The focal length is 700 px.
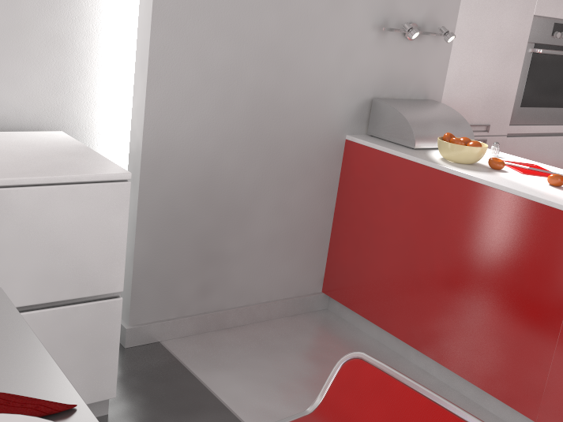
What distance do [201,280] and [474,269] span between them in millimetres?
1119

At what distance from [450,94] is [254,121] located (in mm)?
1203

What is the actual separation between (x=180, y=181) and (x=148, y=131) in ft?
0.86

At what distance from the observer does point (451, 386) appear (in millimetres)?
2930

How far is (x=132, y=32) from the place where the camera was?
2.70 meters

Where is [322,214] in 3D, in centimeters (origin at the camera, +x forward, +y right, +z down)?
(332, 19, 1)

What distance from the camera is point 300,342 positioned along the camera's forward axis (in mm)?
3121

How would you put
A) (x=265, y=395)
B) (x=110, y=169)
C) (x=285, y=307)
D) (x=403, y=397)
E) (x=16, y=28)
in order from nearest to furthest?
(x=403, y=397) → (x=110, y=169) → (x=16, y=28) → (x=265, y=395) → (x=285, y=307)

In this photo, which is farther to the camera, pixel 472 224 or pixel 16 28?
pixel 472 224

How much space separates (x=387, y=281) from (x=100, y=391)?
4.51 feet

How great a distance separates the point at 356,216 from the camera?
3244 millimetres

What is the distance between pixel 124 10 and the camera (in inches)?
104

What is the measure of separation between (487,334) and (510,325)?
111mm

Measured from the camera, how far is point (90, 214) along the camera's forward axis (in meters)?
2.07

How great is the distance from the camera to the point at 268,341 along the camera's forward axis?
309 cm

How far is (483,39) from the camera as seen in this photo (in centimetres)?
363

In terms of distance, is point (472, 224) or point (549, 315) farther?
point (472, 224)

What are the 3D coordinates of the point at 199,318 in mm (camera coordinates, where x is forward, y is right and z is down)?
(3039, -358, 468)

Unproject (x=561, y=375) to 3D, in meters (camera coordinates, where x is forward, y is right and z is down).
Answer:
(2.49, 0.96, 0.57)

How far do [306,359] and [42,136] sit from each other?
4.65 ft

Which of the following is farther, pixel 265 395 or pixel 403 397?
pixel 265 395

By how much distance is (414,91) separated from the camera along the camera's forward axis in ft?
11.3

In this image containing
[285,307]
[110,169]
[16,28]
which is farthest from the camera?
[285,307]
